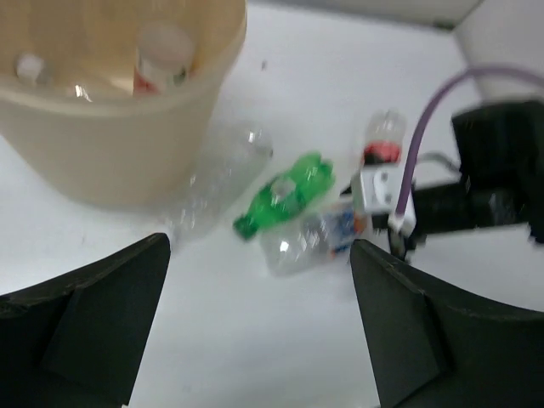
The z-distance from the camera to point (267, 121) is 51.9 centimetres.
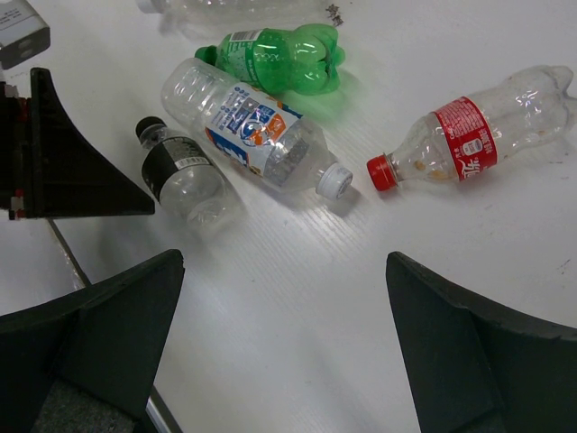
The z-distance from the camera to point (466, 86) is 32.7 centimetres.
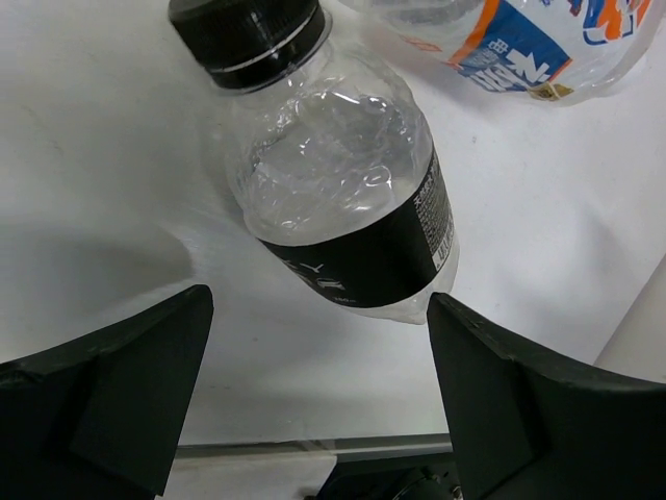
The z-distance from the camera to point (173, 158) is 13.7 centimetres.
